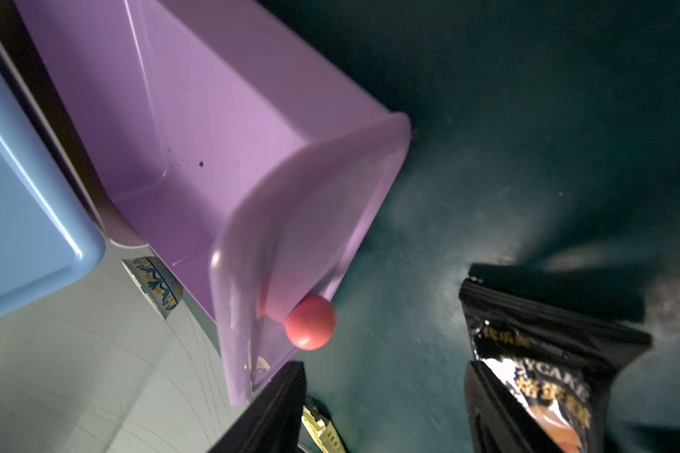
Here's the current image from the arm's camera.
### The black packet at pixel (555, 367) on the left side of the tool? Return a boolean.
False

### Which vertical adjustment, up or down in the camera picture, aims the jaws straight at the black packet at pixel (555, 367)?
Up

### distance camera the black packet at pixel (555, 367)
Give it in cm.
Approx. 8.6 centimeters

